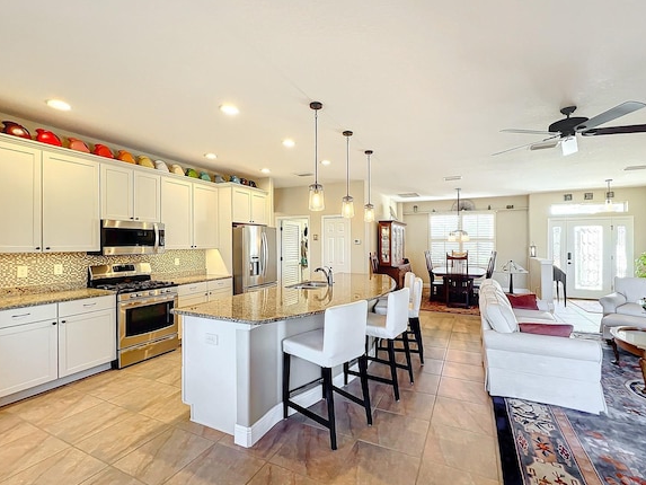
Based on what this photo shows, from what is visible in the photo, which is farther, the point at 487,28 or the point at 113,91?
the point at 113,91

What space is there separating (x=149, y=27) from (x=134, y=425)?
278 cm

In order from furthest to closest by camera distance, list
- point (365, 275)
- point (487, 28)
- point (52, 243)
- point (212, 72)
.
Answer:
point (365, 275), point (52, 243), point (212, 72), point (487, 28)

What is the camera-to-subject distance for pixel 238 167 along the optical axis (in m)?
5.27

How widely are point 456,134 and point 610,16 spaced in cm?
195

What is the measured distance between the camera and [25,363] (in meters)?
2.89

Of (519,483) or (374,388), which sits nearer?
(519,483)

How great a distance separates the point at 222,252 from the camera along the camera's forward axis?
5.21m

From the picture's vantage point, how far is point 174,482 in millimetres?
1888

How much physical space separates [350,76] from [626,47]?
70.8 inches

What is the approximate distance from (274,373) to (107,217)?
284cm

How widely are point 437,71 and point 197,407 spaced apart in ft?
10.3

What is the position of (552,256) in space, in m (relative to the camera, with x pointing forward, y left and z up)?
(7.67, -5.82, -0.35)

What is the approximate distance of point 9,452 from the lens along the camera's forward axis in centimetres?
221

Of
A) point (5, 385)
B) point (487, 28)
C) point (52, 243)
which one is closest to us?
point (487, 28)

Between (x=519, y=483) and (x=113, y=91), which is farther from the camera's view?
(x=113, y=91)

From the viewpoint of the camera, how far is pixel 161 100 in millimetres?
2828

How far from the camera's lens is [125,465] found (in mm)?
2051

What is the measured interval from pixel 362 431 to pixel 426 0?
2774mm

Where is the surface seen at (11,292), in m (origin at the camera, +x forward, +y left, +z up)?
(3.22, 3.07, -0.49)

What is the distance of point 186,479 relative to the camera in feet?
6.24

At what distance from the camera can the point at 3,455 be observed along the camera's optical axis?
2191 millimetres

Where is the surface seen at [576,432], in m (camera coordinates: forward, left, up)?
(2.26, -1.89, -1.41)
